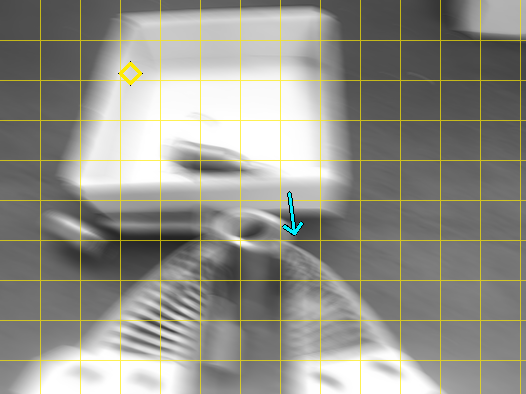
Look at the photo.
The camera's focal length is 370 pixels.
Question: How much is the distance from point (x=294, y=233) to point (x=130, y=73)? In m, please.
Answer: 0.182 m

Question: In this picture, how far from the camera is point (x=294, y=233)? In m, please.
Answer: 0.243 m

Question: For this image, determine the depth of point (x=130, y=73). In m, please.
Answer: 0.296 m

